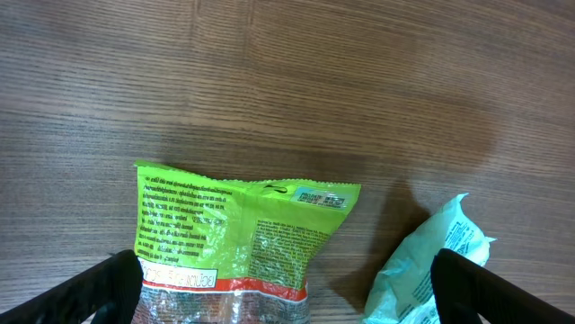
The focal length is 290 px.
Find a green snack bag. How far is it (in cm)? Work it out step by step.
Pixel: (232, 234)
Edges: (136, 242), (322, 245)
Apparent size = √((322 - 136)² + (245 - 242)²) = 186 px
True size ≈ 11.9 cm
Distance from the camera = focal length × true size / apparent size = 290 × 11.9 / 186 = 18.6 cm
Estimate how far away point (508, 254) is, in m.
0.279
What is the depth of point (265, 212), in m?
0.185
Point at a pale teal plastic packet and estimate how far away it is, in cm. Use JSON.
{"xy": [400, 300], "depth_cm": 21.4}
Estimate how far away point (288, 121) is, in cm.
21.6
